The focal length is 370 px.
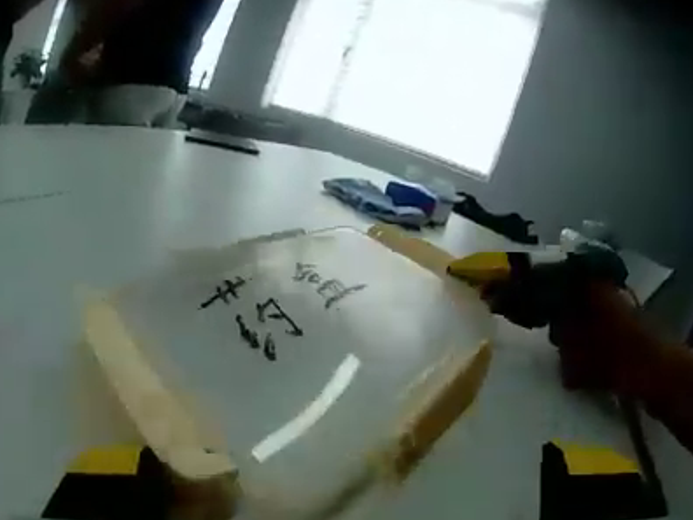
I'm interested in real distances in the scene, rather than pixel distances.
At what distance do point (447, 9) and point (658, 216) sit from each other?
6.163 ft

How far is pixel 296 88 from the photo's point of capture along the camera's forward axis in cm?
267.2

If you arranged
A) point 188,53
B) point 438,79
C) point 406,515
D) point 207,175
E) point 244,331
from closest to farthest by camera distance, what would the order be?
1. point 406,515
2. point 244,331
3. point 207,175
4. point 188,53
5. point 438,79

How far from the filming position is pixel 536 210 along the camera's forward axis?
197.8 cm

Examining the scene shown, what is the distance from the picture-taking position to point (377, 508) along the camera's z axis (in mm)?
127

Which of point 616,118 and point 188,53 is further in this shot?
point 616,118

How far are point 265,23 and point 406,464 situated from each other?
135.25 inches

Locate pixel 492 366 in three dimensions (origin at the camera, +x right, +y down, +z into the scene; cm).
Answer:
(11.8, 8.6, 27.5)

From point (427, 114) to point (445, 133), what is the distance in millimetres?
177

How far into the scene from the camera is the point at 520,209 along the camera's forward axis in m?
2.03

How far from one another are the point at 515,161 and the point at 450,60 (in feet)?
2.58

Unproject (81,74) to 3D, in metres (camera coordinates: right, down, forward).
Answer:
(-0.776, -0.547, 0.771)

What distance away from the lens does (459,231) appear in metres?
0.83

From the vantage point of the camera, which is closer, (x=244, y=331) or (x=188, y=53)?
(x=244, y=331)

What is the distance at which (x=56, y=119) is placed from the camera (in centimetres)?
81.7

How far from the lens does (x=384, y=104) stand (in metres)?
2.36

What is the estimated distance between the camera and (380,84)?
92.29 inches
